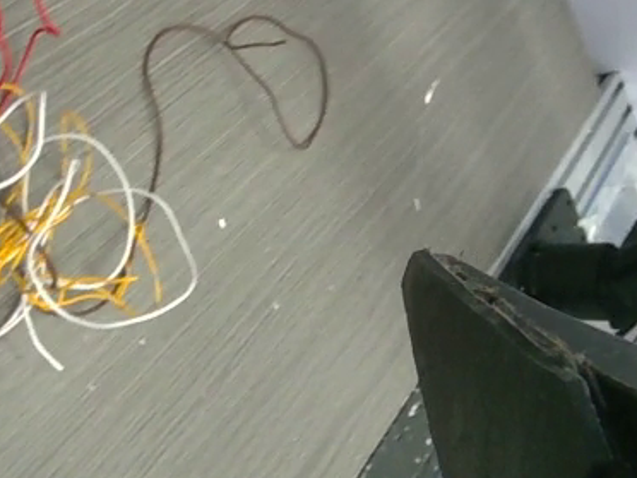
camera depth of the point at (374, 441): 500 mm.
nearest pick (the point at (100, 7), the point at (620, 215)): The point at (100, 7).
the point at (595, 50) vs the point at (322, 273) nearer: The point at (322, 273).
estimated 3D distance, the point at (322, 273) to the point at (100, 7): 212 mm.
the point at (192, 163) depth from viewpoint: 395 mm.
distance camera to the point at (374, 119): 516 mm.
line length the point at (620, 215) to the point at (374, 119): 411 mm.
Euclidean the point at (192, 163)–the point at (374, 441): 225 mm.
